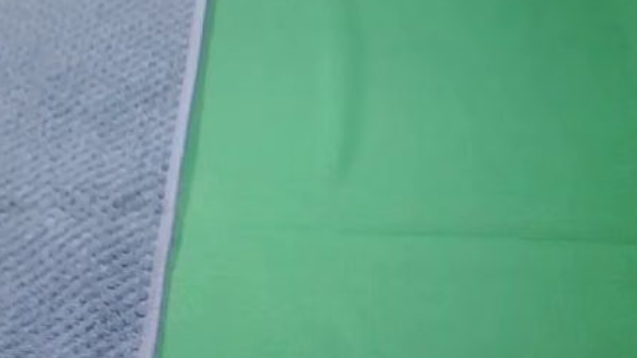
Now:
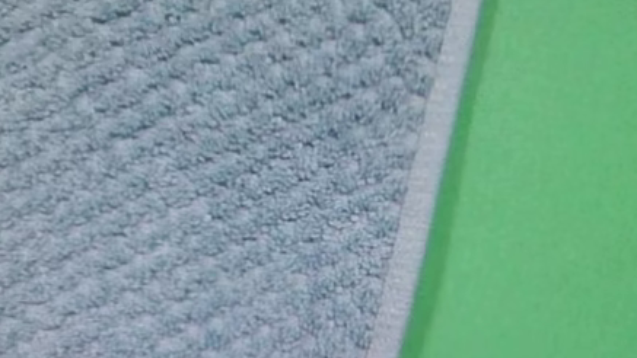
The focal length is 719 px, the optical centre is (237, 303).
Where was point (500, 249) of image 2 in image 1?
[222, 130]
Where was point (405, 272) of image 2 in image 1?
[183, 143]
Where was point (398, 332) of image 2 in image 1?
[182, 166]
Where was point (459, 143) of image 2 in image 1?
[200, 95]
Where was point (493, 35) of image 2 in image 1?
[209, 58]
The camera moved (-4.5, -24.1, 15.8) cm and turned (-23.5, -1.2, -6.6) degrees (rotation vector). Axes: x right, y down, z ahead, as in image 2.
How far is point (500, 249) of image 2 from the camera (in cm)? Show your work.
Match in image 1: (222, 130)
Lens distortion: small
With the camera's turn undone = (222, 130) rotated by (23.5, 1.2, 6.6) degrees = (280, -238)
Disparity in y = -238 - 249 = -487 px
Pixels from centre = -238 - 303 = -541 px
Depth = (focal length * move down - pixels from centre * move ahead) / disparity = (719 * (-24.1) - (-541) * 15.8) / (-487) = (-17327.9 - (-8547.8)) / (-487) = -8780.1 / (-487) = 18.0 cm
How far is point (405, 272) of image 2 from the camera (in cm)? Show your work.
Match in image 1: (183, 143)
Lens distortion: small
With the camera's turn undone = (183, 143) rotated by (23.5, 1.2, 6.6) degrees = (231, -225)
Disparity in y = -225 - 272 = -497 px
Pixels from centre = -225 - 303 = -528 px
Depth = (focal length * move down - pixels from centre * move ahead) / disparity = (719 * (-24.1) - (-528) * 15.8) / (-497) = (-17327.9 - (-8342.4)) / (-497) = -8985.5 / (-497) = 18.1 cm
